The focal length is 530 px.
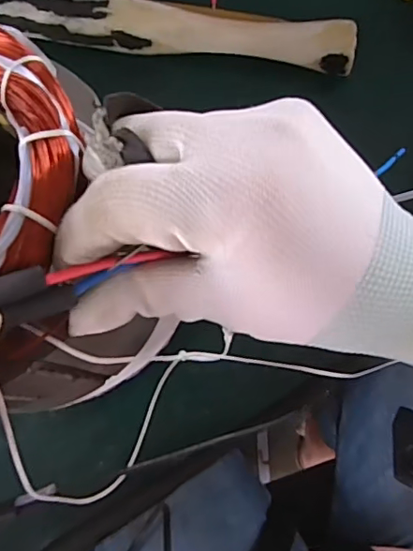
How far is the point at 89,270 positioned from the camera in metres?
0.177

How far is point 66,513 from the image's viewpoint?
32.5 centimetres

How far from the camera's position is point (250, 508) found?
52.8 cm

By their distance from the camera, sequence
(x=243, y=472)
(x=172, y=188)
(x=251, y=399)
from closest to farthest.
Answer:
(x=172, y=188) → (x=251, y=399) → (x=243, y=472)

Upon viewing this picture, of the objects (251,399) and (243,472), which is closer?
(251,399)

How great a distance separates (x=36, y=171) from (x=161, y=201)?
2.16 inches

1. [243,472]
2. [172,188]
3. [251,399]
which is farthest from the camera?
[243,472]

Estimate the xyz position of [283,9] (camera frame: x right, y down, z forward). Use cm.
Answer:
(6.7, -23.0, 44.2)

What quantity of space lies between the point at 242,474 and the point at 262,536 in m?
0.067

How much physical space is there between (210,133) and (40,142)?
0.208 feet

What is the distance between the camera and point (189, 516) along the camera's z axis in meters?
0.511

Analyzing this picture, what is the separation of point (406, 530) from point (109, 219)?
0.444 m

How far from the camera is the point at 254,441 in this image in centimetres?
106.6

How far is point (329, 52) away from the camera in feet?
1.217

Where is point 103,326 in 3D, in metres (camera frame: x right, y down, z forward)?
(-0.037, 0.018, 0.197)

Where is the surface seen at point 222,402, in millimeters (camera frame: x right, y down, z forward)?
(11, 80, 341)

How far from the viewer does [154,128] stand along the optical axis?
0.163 meters

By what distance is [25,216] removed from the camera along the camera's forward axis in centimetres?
17.6

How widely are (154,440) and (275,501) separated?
0.263 metres

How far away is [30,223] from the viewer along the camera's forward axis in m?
0.177

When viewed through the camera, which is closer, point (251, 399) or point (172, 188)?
point (172, 188)

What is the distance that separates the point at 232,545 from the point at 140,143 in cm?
44.8
